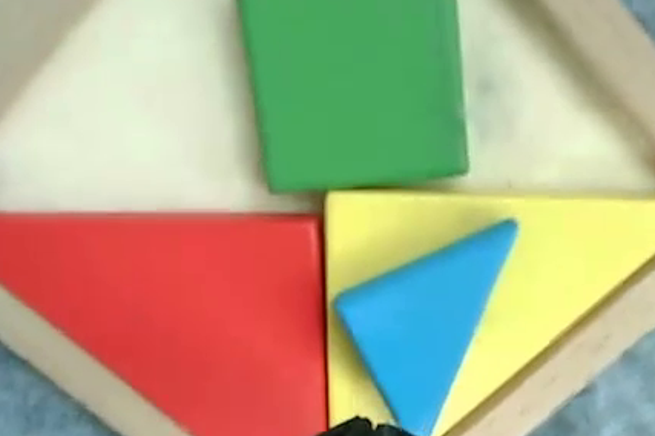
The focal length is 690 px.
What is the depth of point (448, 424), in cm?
13.8
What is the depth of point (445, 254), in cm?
12.4
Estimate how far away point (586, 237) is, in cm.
12.7
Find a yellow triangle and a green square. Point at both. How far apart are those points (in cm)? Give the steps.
Yellow triangle: pixel (594, 247), depth ≈ 12.7 cm
Green square: pixel (353, 69), depth ≈ 11.6 cm
Gap in the image plane ≈ 5.2 cm
Depth gap = 12.7 − 11.6 = 1.1 cm
Straight-line distance = √(gap in the image plane² + depth gap²) = √(5.2² + 1.1²) = 5.3 cm
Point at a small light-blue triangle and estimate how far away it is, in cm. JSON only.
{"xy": [425, 326], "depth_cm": 12.7}
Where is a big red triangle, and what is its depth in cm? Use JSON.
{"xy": [174, 326], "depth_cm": 13.0}
